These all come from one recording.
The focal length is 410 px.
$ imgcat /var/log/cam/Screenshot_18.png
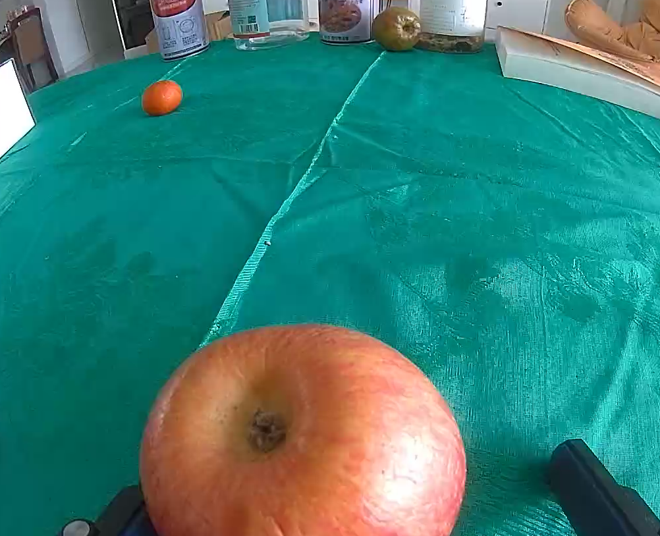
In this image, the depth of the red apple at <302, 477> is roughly 59 mm.
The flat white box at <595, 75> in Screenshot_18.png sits 276 mm from the camera.
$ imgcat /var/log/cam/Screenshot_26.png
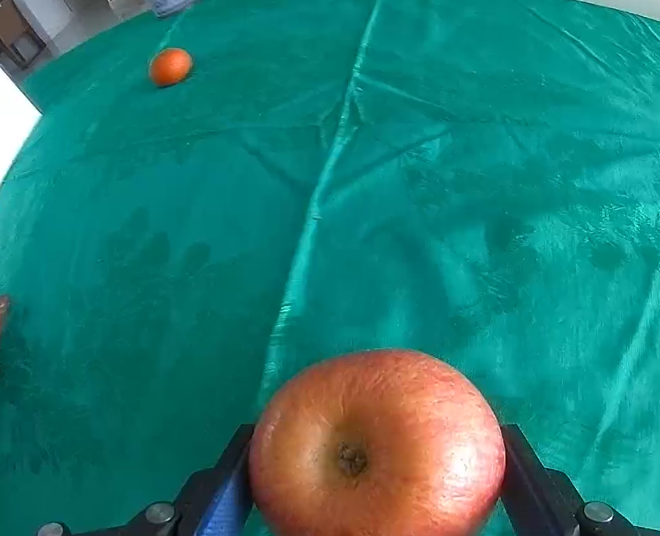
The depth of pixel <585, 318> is 131 mm.
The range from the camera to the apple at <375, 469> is 78 mm.
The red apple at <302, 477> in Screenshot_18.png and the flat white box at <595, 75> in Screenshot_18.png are 384 mm apart.
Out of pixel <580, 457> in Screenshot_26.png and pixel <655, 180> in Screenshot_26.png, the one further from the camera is pixel <655, 180> in Screenshot_26.png.
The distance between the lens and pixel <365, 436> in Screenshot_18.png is 63 mm.
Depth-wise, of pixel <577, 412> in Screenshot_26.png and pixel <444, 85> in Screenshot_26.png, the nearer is pixel <577, 412> in Screenshot_26.png.
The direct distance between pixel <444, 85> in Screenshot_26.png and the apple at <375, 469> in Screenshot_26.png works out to 205 mm.
